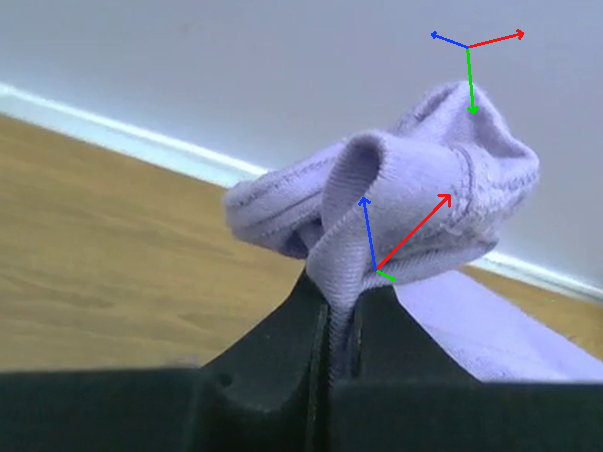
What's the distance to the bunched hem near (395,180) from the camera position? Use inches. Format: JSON {"answer_in": 4.2}
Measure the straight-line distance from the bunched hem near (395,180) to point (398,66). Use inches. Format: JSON {"answer_in": 17.2}
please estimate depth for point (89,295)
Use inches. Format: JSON {"answer_in": 19.6}
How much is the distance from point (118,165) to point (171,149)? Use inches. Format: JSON {"answer_in": 2.2}
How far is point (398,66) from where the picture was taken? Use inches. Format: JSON {"answer_in": 20.5}
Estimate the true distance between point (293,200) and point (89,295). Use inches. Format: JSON {"answer_in": 15.9}
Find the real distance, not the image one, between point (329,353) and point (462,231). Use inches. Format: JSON {"answer_in": 1.5}
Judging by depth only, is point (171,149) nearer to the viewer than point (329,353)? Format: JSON {"answer": false}
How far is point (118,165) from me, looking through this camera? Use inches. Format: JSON {"answer_in": 22.6}
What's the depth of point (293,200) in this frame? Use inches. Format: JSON {"answer_in": 5.2}
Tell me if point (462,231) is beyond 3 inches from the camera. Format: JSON {"answer": true}
